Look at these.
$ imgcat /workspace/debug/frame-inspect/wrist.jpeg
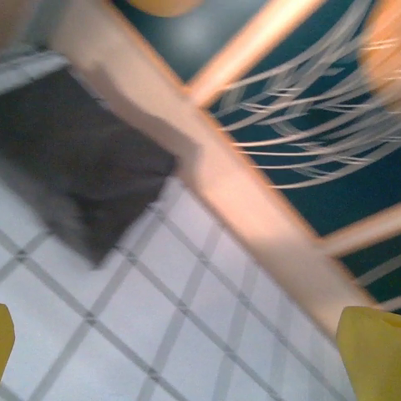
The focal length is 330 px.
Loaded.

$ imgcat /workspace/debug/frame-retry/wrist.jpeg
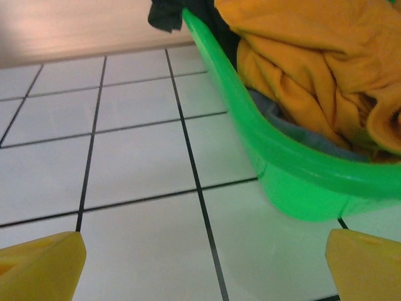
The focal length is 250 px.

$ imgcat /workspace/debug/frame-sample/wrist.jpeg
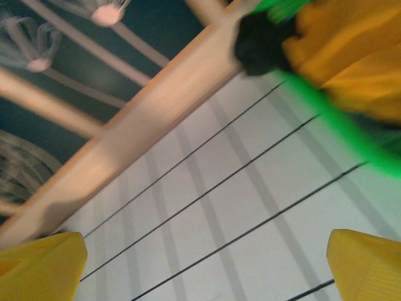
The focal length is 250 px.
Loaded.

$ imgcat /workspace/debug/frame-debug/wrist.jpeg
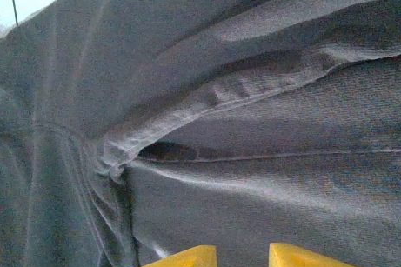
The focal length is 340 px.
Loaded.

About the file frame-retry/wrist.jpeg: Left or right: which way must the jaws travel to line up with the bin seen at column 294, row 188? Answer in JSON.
{"value": "right"}

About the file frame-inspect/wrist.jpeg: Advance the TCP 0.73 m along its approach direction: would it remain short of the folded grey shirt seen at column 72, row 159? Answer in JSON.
{"value": false}

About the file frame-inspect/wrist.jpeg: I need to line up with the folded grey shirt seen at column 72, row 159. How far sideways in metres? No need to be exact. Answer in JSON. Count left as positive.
{"left_m": 0.12}

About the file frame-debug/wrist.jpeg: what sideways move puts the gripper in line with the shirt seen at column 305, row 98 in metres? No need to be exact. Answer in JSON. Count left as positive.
{"left_m": -0.03}

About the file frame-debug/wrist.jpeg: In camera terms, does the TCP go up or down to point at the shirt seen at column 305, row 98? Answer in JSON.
{"value": "up"}

